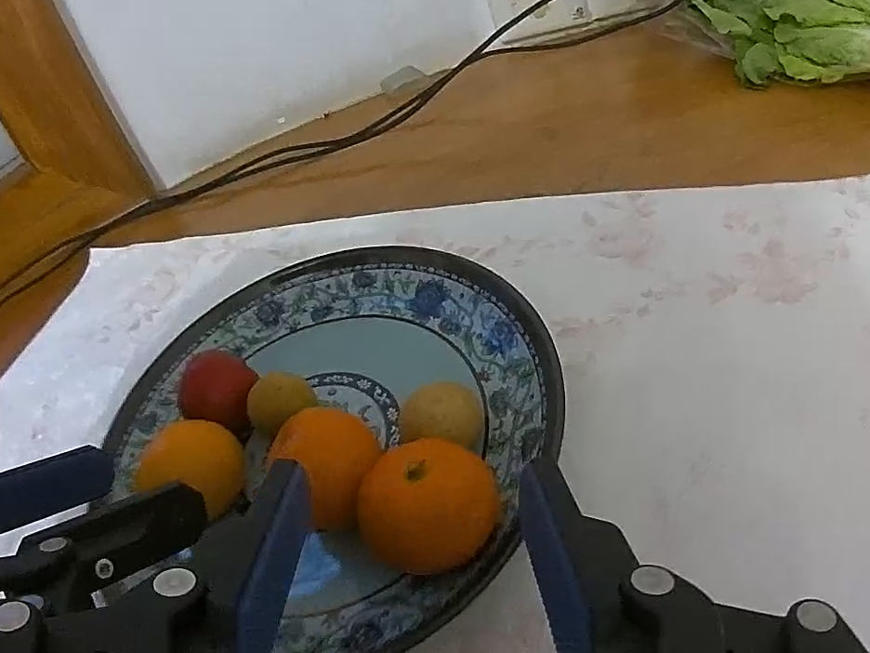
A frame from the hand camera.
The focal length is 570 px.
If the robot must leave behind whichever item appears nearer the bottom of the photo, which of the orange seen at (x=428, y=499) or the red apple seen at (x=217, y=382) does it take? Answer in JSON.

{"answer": "the red apple"}

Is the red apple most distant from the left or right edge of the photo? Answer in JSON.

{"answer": "right"}

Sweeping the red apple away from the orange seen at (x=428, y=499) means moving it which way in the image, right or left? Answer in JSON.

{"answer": "left"}

